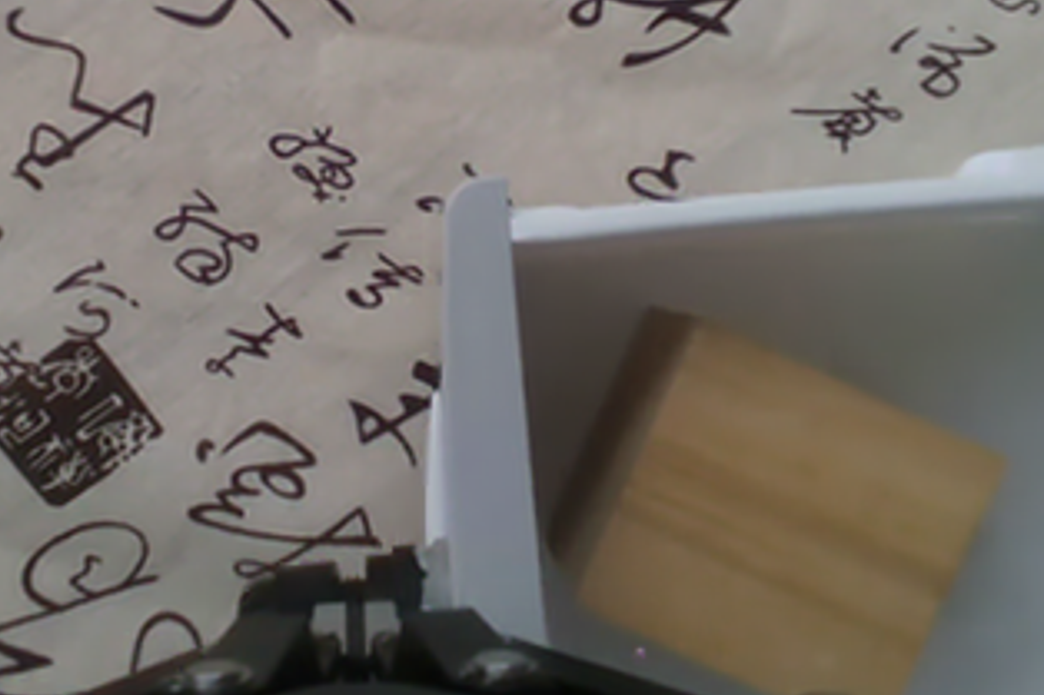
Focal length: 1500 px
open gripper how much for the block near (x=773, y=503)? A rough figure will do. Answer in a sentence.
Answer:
To grasp the block near (x=773, y=503), the gripper must open about 7 cm.
